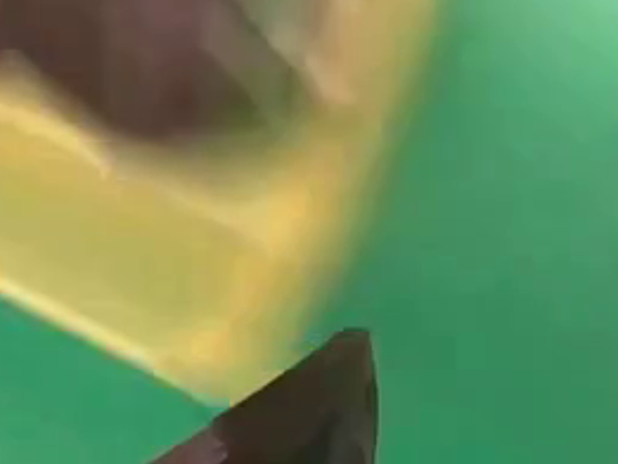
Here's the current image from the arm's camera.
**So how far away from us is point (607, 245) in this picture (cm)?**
~21.9 cm.

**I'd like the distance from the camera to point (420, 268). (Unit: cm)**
~24.7 cm.

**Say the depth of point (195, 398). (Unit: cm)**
~29.9 cm.

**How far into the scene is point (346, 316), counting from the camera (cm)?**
~26.3 cm.

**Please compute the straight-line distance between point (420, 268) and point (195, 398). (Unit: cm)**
~10.6 cm.

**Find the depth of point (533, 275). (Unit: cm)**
~23.2 cm.

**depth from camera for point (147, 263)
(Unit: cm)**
~23.8 cm.

